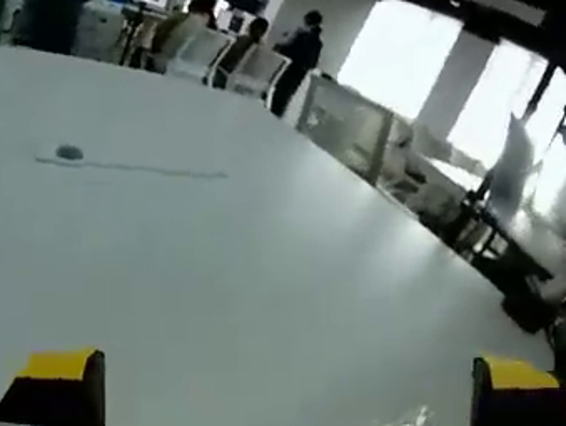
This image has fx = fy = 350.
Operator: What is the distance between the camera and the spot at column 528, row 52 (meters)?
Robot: 3.382 m.
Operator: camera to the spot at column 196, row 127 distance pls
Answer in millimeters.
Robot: 656 mm.
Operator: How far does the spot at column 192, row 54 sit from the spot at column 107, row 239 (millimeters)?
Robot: 2413 mm.
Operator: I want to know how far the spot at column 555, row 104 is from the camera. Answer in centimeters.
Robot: 289.4 cm.
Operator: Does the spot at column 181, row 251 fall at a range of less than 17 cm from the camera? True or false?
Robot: False.
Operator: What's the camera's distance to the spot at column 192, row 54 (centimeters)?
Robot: 234.0 cm.
